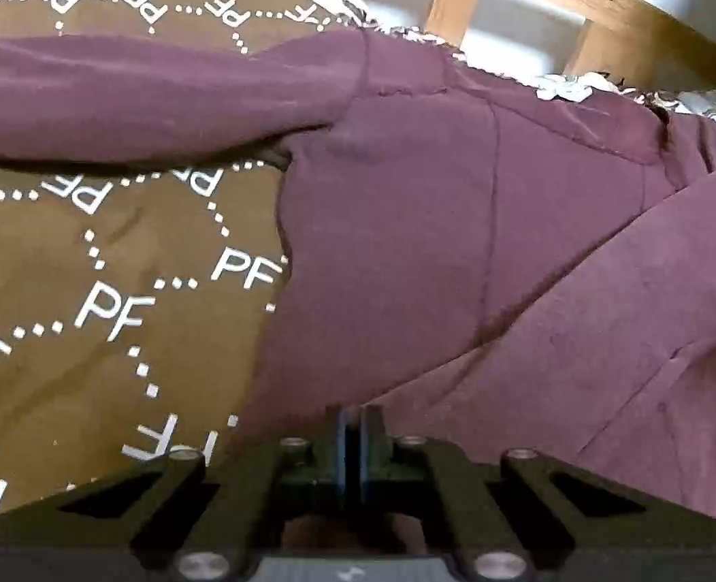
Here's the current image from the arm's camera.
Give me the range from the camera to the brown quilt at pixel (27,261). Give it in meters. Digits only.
0.193
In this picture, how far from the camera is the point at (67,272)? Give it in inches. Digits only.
8.1
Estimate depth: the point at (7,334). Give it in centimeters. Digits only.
17.1
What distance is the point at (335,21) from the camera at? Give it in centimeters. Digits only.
40.9
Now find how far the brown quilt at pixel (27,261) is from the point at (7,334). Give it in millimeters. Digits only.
38
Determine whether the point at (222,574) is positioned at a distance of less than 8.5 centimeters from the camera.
Yes
